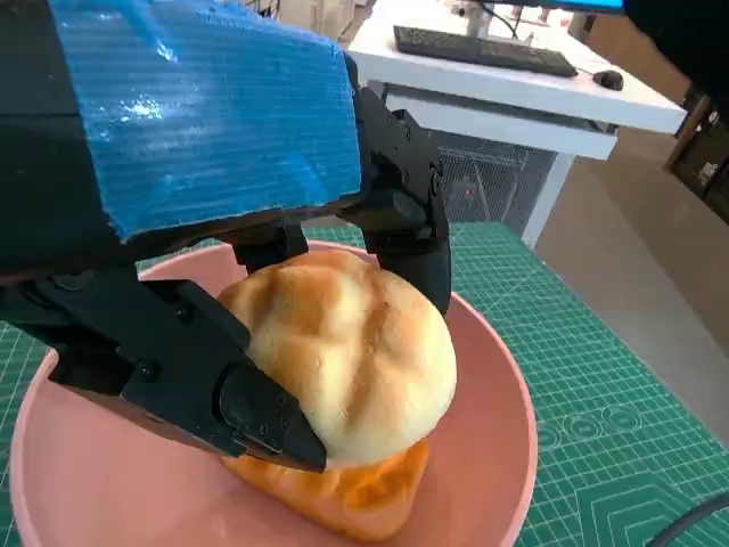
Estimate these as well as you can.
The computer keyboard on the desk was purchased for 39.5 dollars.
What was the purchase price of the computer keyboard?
39.5 dollars

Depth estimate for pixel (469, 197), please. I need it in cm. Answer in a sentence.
I'd estimate 120.6 cm.

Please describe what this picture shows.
A black robotic gripper with blue tape on it holds a bread-like bun above a pink bowl containing an orange item, on a green gridded mat with a white desk in the background.

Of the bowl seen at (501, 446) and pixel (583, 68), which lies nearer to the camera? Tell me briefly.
Closer: the bowl seen at (501, 446)

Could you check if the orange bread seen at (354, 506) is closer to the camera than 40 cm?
Yep.

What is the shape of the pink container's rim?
Round

